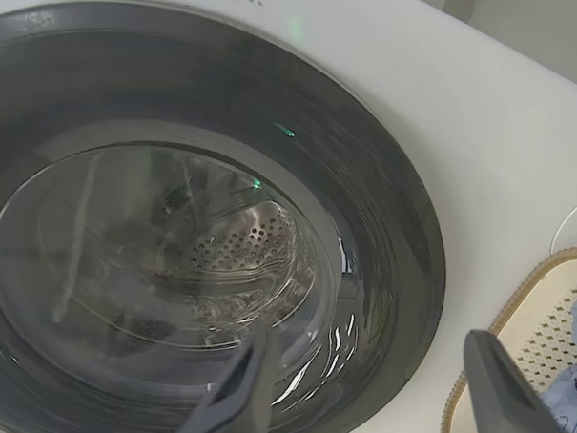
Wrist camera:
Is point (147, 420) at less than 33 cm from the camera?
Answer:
no
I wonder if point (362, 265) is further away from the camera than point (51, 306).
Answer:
no
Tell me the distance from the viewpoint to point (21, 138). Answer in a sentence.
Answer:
It's about 35.1 cm away.
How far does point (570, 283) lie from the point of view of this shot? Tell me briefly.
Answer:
41.7 cm or so.
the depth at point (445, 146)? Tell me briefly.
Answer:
Looks like 37.6 cm.
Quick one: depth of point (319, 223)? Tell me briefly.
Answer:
Depth: 39.3 cm.
